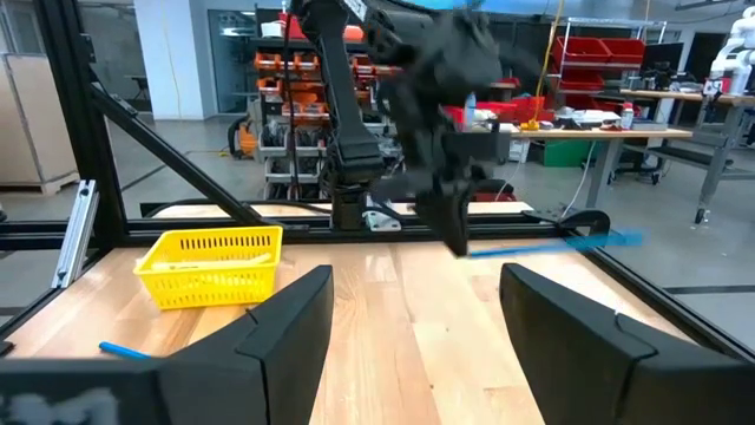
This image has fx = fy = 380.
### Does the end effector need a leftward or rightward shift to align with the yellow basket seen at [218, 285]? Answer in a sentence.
Compared with the jaws, the yellow basket seen at [218, 285] is off to the left.

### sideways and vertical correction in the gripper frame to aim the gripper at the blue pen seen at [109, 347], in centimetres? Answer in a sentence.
To line the gripper up with the blue pen seen at [109, 347] in its own frame, it should move 27.6 cm left and 19.6 cm down.

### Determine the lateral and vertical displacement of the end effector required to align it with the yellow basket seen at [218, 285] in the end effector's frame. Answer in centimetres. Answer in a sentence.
To center the yellow basket seen at [218, 285] on the tool axis, the gripper moves 19.6 cm left and 17.3 cm down.

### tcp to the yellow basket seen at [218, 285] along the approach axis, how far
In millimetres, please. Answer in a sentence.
Along the gripper's pointing direction, the yellow basket seen at [218, 285] lies ahead of the fingertips by 280 mm.

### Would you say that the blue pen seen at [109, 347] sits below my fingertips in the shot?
Yes.

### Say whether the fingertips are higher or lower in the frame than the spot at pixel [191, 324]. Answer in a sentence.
The fingertips are higher in the frame.

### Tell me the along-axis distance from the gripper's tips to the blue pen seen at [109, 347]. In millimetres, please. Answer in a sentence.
Moving straight along its axis, the tool tip reaches the level of the blue pen seen at [109, 347] after 201 mm.

